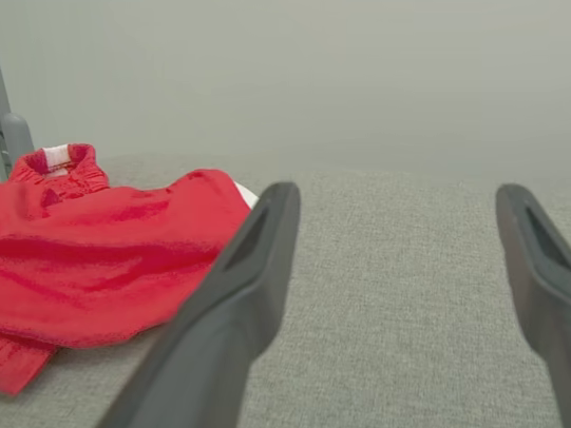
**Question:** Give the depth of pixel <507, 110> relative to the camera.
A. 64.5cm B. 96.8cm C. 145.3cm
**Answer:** A. 64.5cm

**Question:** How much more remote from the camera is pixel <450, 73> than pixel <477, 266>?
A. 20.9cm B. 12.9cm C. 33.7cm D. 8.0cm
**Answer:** C. 33.7cm

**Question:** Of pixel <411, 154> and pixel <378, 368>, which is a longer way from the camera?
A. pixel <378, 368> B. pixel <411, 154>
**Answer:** B. pixel <411, 154>

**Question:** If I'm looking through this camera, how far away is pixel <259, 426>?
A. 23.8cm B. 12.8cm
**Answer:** A. 23.8cm

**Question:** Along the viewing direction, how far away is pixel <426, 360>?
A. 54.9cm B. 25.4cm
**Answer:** B. 25.4cm

